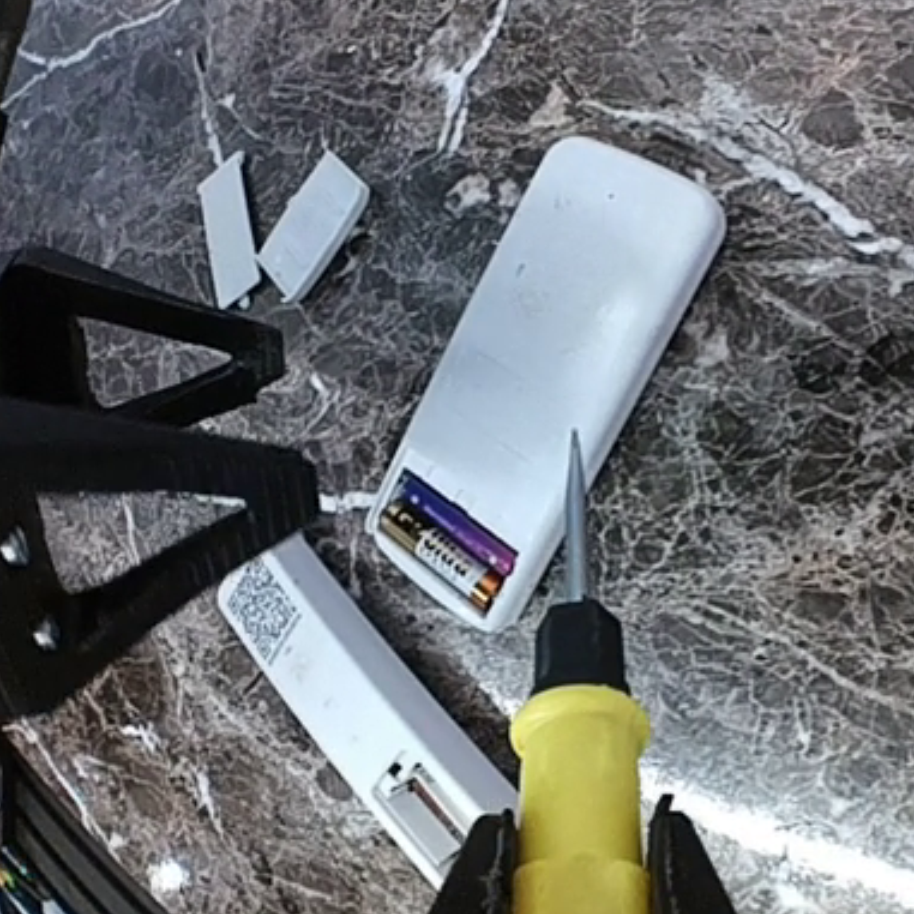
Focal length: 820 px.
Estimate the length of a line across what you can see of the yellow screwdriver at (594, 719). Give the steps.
True size ≈ 1.7 cm
Opposite edges: (514, 719), (646, 719)
Size in the image = 646 − 514 = 132 px
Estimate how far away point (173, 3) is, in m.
0.337
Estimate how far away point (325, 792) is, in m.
0.260
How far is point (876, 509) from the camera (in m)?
0.189
